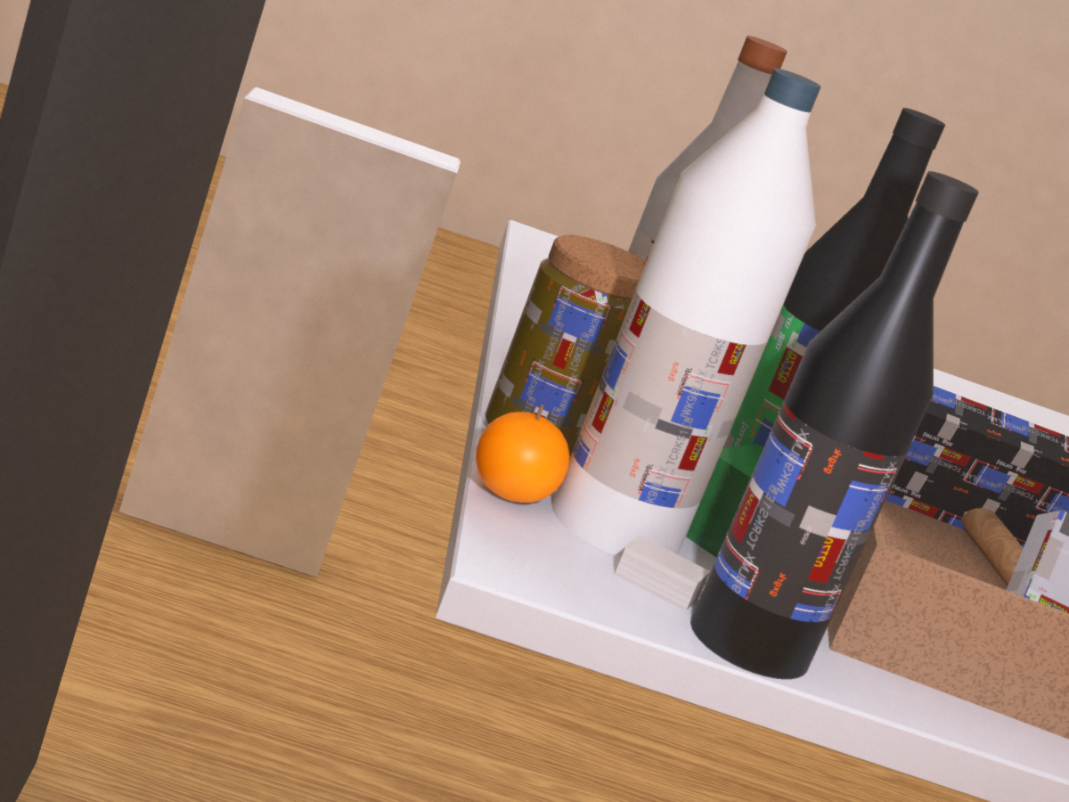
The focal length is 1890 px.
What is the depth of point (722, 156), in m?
1.13
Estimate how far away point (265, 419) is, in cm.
261.7
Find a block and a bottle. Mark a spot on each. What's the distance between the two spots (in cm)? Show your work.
Block: pixel (662, 573), depth: about 114.9 cm
Bottle: pixel (833, 455), depth: about 105.6 cm
Gap across the image: about 11.6 cm
Depth gap = 114.9 - 105.6 = 9.3 cm
Distance = sqrt(gap across the image^2 + depth gap^2) = sqrt(11.6^2 + 9.3^2) = 14.9 cm
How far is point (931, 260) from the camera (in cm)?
103.9
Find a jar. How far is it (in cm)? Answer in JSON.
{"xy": [567, 332], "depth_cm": 125.7}
